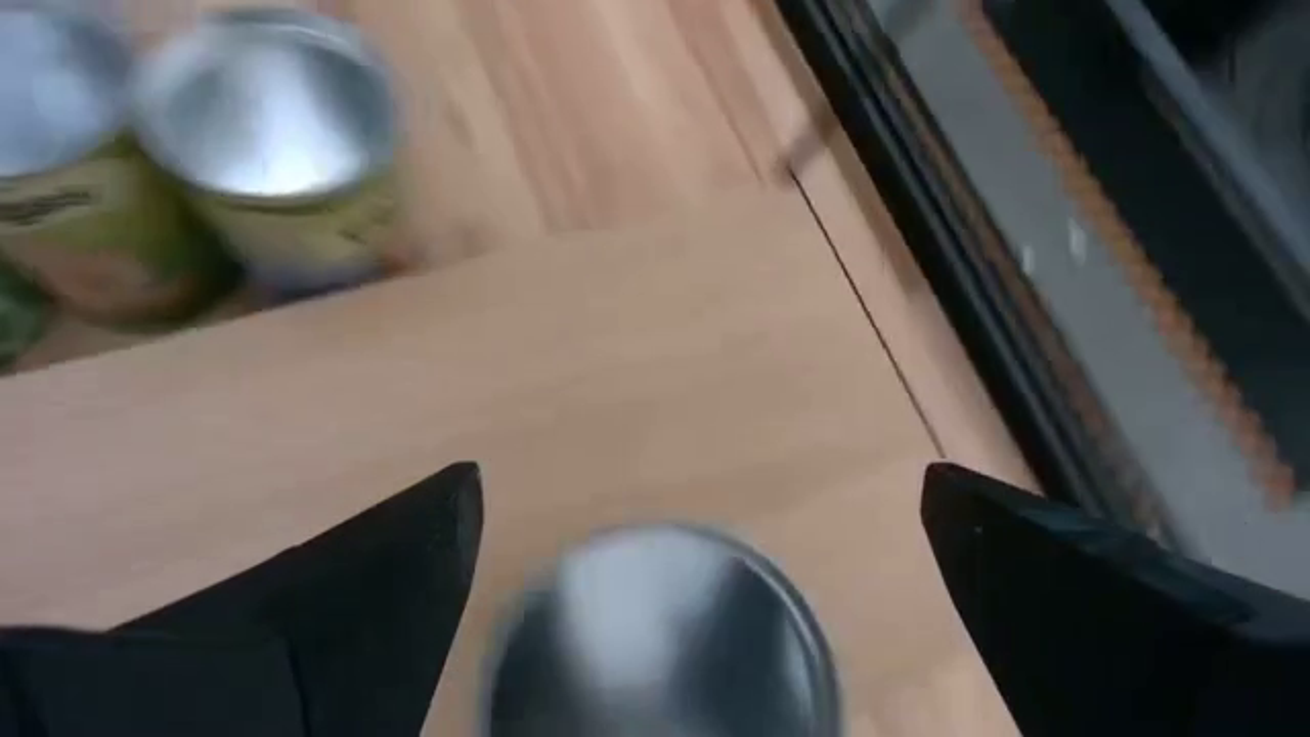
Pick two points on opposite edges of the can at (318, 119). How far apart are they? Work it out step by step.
Physical size ≈ 6.9 cm
Opposite edges: (205, 216), (383, 65)
Size in pixels = √((383 − 205)² + (216 − 65)²) = 233 px
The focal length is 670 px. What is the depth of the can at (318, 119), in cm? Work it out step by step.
Distance = focal length × physical size ÷ size in pixels = 670 × 6.9 ÷ 233 = 19.8 cm
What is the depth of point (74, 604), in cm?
18.2
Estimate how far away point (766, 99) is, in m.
0.364
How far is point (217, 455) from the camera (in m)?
0.203
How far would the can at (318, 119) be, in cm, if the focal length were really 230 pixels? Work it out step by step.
Distance = focal length × physical size ÷ size in pixels = 230 × 6.9 ÷ 233 = 6.8 cm
